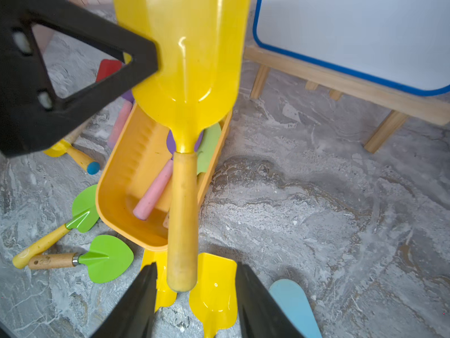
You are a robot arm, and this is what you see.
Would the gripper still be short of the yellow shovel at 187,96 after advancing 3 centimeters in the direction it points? Yep
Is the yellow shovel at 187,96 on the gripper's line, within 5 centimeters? Nope
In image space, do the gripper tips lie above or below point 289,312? Above
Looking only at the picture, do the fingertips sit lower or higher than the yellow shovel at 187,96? Lower
